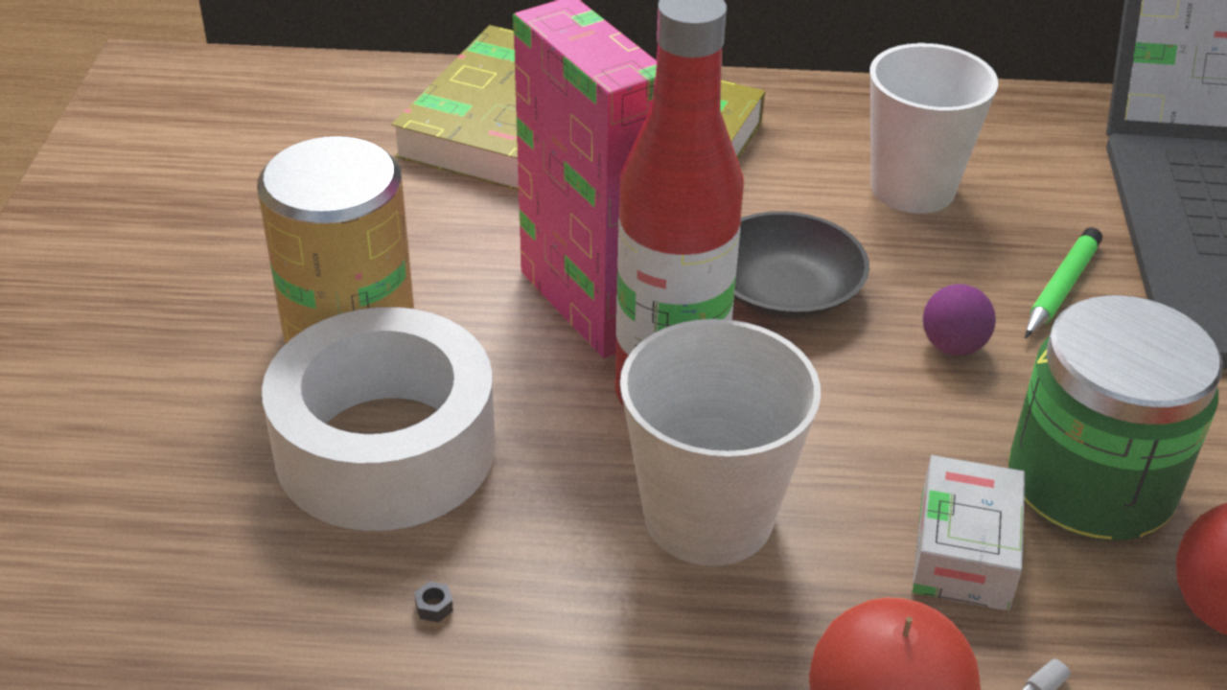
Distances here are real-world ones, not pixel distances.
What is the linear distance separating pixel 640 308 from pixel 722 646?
0.172 m

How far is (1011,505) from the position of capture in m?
0.701

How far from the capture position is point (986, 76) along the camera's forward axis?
0.899m

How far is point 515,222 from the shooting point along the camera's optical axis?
912mm

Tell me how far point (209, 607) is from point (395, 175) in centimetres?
23.5

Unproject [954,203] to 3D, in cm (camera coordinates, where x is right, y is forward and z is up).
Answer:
(21.7, 93.6, 9.0)

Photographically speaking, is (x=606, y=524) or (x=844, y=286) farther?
(x=844, y=286)

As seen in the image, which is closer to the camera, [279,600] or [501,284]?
[279,600]

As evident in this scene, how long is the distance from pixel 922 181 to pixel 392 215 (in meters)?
0.341

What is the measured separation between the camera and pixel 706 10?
2.124 feet

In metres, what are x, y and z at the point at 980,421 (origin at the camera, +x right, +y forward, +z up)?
(0.196, 0.788, -0.041)

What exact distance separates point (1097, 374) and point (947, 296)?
14.2 cm

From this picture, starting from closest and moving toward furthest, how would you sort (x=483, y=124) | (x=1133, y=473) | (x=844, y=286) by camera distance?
(x=1133, y=473) → (x=844, y=286) → (x=483, y=124)

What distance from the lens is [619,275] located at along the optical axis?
2.433 ft

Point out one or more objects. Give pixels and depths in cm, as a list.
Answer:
- cup [716,410]: 73.3 cm

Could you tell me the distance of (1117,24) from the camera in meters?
1.271

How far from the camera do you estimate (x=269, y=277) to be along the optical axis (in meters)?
0.868

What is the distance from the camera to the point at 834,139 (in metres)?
0.988
